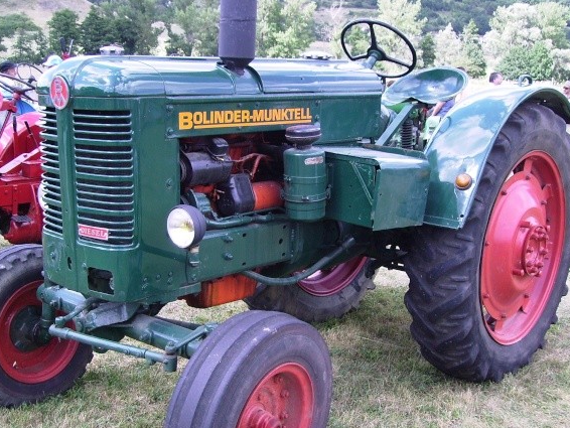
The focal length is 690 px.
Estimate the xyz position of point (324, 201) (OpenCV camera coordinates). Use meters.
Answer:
(0.17, -0.05, 2.93)

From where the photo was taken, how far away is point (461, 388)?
3461 millimetres

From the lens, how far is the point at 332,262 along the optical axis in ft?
11.0

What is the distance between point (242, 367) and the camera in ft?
7.24

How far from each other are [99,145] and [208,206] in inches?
20.0

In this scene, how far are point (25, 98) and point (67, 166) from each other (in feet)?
12.4

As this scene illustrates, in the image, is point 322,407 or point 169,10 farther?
point 169,10

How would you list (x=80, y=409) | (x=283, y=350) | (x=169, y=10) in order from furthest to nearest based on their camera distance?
(x=169, y=10) → (x=80, y=409) → (x=283, y=350)

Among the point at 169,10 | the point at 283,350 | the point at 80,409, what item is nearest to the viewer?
the point at 283,350

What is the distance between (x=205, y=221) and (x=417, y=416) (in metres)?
1.48

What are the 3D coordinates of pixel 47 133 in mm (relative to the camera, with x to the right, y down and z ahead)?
(-906, -308, 2584)

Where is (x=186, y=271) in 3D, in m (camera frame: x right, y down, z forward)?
(-0.38, 0.22, 2.60)

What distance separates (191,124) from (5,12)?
60230mm

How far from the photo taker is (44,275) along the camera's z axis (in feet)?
9.08

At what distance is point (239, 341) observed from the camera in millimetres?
2255

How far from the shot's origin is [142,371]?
140 inches

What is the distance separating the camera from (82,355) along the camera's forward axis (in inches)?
130

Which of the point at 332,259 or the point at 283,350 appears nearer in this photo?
the point at 283,350

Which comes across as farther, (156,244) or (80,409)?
(80,409)

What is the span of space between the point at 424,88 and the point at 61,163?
2.23 metres

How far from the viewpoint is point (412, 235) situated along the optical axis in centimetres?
326

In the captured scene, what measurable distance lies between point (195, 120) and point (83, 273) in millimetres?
708

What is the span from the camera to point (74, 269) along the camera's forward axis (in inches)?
100
